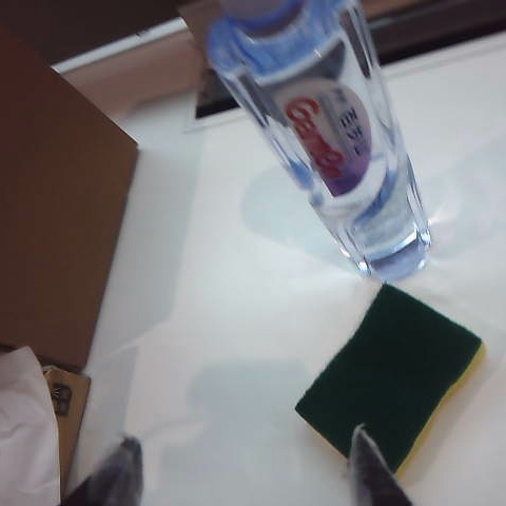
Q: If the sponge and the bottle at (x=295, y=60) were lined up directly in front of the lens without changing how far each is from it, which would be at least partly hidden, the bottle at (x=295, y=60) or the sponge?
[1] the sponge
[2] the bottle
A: [1]
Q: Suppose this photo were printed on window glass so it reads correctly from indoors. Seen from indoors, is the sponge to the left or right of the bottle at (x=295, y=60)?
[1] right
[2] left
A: [1]
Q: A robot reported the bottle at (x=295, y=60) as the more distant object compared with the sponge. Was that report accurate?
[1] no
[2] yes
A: [1]
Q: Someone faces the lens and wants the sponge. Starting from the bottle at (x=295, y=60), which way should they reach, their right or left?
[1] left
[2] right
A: [1]
